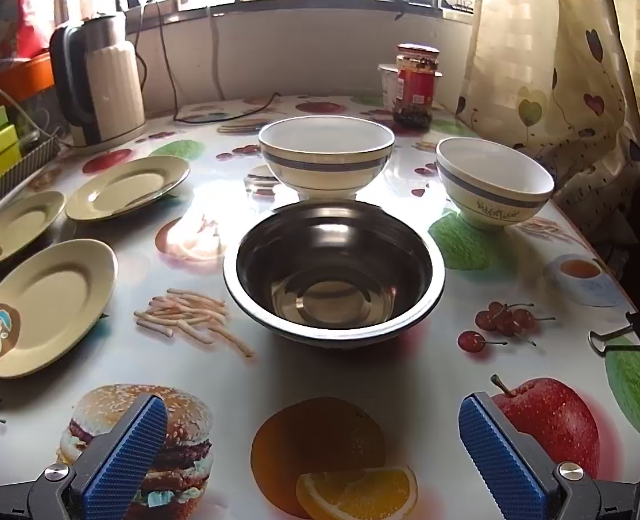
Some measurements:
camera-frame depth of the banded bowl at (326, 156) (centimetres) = 23.8
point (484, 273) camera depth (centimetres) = 25.2
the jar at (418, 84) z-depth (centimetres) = 47.9
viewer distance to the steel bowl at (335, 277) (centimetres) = 24.2
